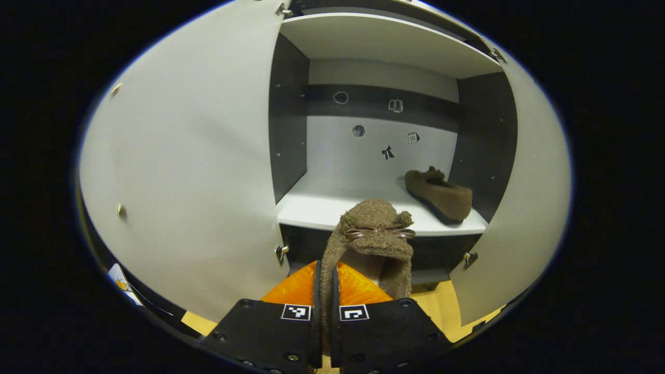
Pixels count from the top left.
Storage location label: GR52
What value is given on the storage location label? The storage location label gives the value GR52.
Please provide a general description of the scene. A wrist-mounted or hand-held camera looks into an open cabinet with pale doors, dark side panels and a white shelf. Brown footwear is visible, with one piece on the shelf and another in front of the cabinet at the gripper. Several small stickers or markings appear on the back of the cabinet.
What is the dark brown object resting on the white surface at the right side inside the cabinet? It is a shoe or slipper.
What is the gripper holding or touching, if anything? A fuzzy brown shoe or slipper.
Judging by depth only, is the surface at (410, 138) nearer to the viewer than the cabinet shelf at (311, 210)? no
